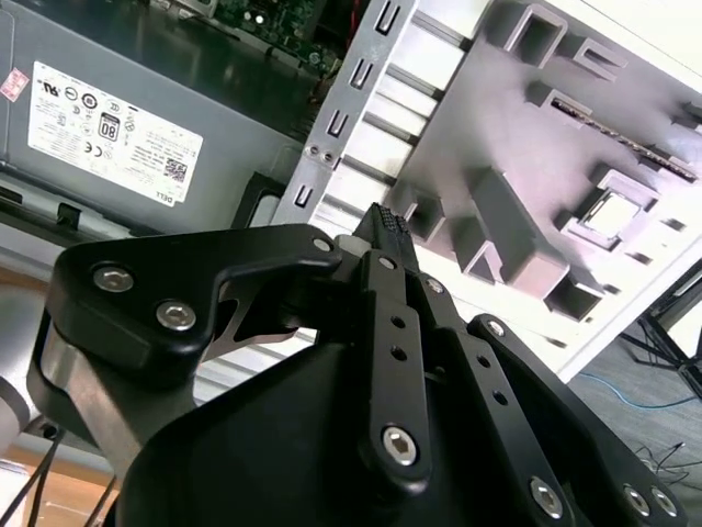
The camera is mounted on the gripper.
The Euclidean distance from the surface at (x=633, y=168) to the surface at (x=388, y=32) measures 29 centimeters.
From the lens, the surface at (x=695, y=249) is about 40 centimeters away.
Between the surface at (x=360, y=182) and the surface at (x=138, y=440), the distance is 33 centimeters.
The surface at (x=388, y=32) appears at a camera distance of 16 centimeters.
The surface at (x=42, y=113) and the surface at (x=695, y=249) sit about 51 centimeters from each other.
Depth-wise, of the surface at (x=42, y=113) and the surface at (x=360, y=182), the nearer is the surface at (x=42, y=113).
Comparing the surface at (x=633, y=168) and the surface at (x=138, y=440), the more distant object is the surface at (x=633, y=168).
